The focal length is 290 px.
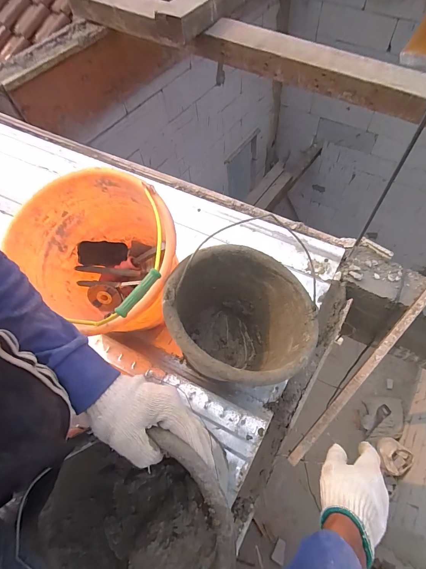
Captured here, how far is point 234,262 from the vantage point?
57.1cm

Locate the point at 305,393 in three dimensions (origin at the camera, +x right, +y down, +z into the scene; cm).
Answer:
(19.0, 22.6, 54.9)

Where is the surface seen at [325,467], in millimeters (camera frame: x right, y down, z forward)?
(161, 261, 369)

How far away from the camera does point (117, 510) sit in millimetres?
425

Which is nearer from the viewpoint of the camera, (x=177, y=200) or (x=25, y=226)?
(x=25, y=226)

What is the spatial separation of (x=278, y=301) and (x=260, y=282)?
5.3 centimetres

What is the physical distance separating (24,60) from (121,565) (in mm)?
1648

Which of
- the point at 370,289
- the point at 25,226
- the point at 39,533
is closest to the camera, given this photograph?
the point at 39,533

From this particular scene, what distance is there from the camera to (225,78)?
7.191ft

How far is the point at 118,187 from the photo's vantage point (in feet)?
1.875

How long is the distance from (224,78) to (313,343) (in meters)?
2.278

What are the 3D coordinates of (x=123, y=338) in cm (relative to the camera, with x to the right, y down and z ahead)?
(-18.4, 12.3, 63.0)

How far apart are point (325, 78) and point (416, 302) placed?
95.1 cm

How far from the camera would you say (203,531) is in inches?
13.39

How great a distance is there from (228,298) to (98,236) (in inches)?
12.32

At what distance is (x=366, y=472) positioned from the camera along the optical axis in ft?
1.140

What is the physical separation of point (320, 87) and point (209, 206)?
75.4 cm

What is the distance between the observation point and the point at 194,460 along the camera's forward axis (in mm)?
313

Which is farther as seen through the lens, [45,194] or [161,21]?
[161,21]

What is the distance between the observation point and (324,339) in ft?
1.974

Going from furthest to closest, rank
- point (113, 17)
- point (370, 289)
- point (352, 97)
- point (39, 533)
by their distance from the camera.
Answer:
point (113, 17), point (352, 97), point (370, 289), point (39, 533)

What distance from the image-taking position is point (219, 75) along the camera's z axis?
7.073ft

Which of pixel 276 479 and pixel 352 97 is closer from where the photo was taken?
pixel 276 479
